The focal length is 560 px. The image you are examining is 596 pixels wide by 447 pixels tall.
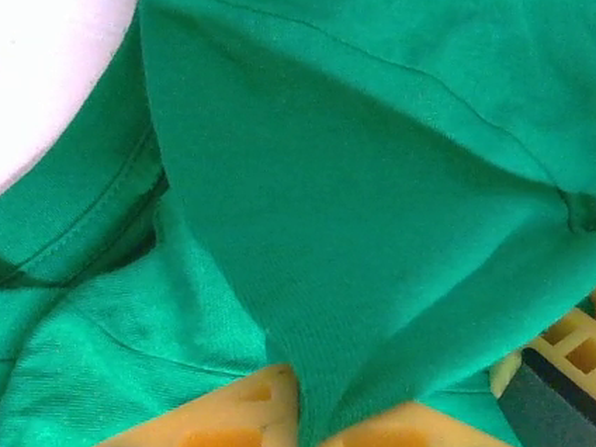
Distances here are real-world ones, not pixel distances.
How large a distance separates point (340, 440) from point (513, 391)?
0.111 m

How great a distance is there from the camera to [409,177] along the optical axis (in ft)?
0.504

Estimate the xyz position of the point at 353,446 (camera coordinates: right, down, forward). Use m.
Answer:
(0.007, 0.028, 0.072)

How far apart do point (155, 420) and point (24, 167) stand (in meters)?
0.094

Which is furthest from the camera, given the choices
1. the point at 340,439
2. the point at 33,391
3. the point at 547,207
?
the point at 547,207

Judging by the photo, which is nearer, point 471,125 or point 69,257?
point 69,257

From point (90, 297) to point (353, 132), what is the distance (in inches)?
3.16

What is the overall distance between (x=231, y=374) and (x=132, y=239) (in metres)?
0.046

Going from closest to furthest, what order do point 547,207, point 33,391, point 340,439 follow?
1. point 340,439
2. point 33,391
3. point 547,207

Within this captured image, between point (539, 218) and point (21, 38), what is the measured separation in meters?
0.159

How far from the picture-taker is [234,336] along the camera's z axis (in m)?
0.154

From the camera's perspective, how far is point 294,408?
0.077 metres

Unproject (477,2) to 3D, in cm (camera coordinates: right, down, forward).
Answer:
(5.6, -6.9, 17.1)

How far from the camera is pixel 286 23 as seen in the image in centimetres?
14.8

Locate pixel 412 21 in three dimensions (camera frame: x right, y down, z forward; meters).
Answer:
(0.034, -0.060, 0.163)

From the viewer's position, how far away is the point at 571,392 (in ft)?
0.475

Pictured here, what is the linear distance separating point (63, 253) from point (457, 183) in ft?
0.361

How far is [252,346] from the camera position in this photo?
15.6 centimetres

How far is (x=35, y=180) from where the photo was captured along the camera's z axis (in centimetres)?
13.9

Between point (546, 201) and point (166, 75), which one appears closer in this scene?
point (166, 75)

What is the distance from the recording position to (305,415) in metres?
0.075

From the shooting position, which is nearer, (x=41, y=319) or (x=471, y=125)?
(x=41, y=319)

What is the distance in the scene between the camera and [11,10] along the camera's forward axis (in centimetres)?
13.5
